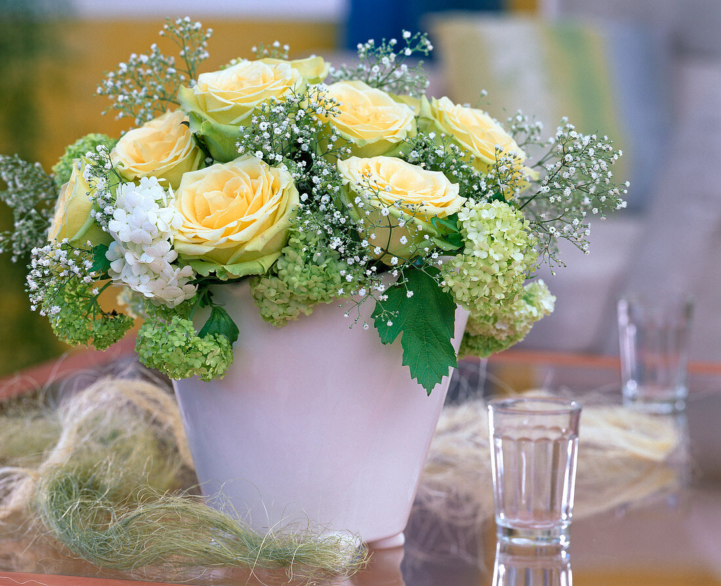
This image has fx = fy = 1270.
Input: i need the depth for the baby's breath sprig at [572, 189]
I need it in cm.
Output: 79.4 cm.
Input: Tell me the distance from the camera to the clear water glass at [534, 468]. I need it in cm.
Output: 84.0 cm.
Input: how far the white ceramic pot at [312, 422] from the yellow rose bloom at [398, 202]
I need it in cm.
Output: 15.3 cm.
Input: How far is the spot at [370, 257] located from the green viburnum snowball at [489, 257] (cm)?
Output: 7.5 cm.
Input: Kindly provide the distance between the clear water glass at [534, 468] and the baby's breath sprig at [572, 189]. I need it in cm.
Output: 18.7 cm.
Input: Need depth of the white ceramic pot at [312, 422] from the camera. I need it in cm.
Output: 79.5 cm.
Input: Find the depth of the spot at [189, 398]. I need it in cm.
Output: 82.3 cm.
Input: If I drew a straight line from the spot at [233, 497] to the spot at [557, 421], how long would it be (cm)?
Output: 21.8 cm.
